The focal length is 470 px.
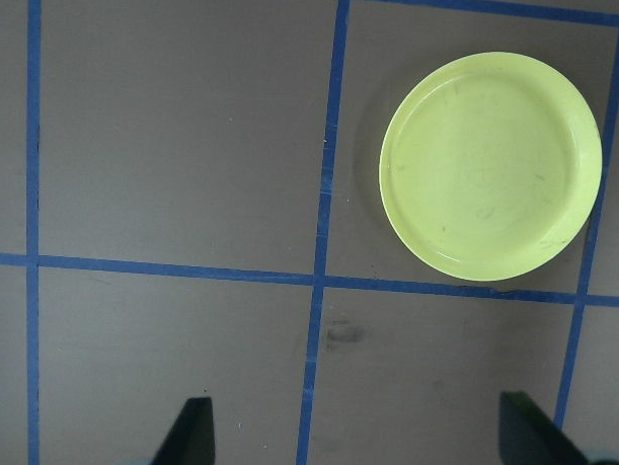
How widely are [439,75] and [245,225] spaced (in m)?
0.199

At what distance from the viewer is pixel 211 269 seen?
0.404 meters

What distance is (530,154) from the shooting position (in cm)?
38.8

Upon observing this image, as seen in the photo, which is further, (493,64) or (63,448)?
(63,448)

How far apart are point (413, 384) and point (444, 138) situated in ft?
0.723

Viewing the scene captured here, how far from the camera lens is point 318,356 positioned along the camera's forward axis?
16.48 inches

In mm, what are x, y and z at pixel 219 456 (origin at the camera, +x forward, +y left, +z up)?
(433, 83, -206)

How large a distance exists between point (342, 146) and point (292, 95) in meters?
0.058

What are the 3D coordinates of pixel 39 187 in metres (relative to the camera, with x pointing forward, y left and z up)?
(0.390, 0.223, 0.037)

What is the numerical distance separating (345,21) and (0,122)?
11.39 inches

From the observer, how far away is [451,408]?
1.409 feet

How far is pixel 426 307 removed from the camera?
41.3 centimetres

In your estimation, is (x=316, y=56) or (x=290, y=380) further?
(x=290, y=380)

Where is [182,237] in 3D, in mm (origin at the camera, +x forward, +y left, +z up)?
(399, 107, -4)

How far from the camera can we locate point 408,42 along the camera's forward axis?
376 millimetres

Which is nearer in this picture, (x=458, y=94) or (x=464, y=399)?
(x=458, y=94)

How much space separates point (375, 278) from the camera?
0.408 metres

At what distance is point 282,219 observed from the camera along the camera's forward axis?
15.65 inches

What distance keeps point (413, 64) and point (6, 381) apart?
0.444 metres

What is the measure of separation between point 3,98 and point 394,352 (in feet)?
1.274

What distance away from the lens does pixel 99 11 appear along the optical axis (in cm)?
36.8
